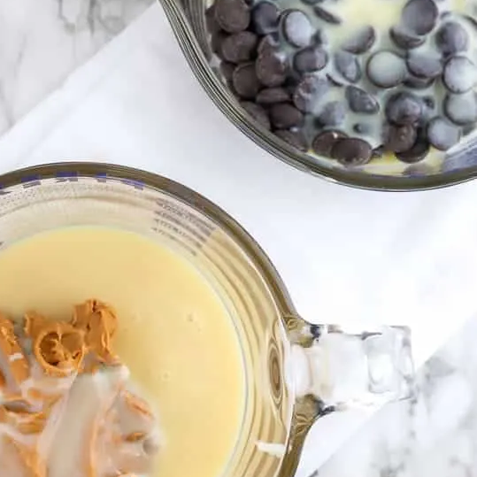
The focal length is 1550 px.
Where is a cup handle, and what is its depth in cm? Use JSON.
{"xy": [351, 366], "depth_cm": 53.2}
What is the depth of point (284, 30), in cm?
64.0
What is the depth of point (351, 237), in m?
0.641
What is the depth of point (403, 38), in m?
0.645
